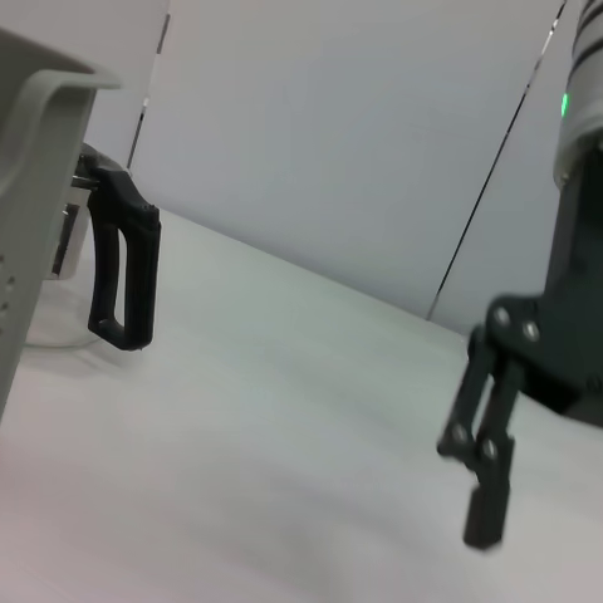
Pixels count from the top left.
What's the distance to the black handle from the camera position? Say it as you would aloud.
Answer: Forty-five centimetres.
In the real world, how long is the black handle? Say it as you would aloud.
Answer: Eleven centimetres.
